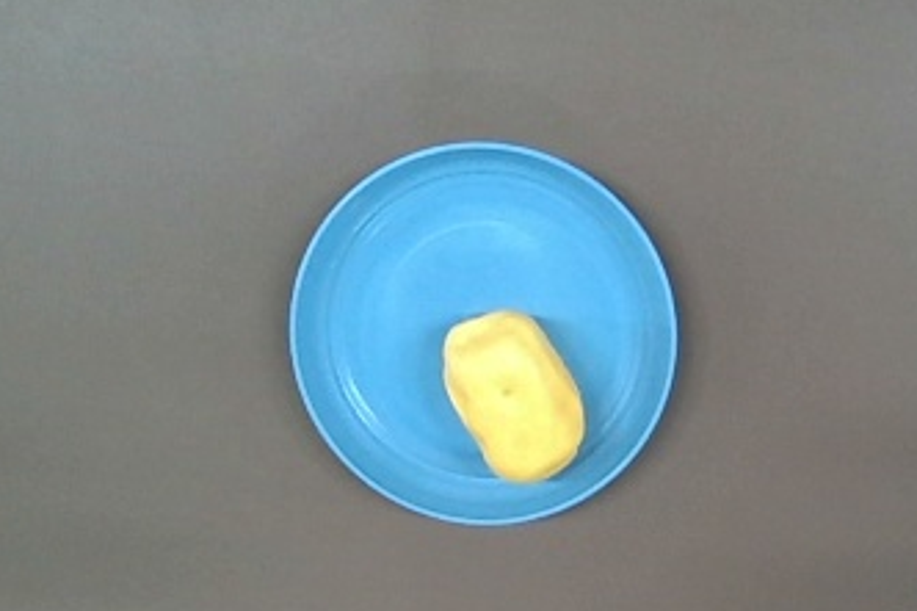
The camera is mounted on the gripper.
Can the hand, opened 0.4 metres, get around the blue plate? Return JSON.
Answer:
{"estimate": true}
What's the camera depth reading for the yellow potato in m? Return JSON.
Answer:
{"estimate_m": 0.529}
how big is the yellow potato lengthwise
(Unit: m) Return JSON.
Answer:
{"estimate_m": 0.087}
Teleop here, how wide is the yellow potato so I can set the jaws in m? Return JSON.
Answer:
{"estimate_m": 0.058}
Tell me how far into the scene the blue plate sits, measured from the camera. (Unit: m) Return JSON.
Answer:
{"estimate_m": 0.555}
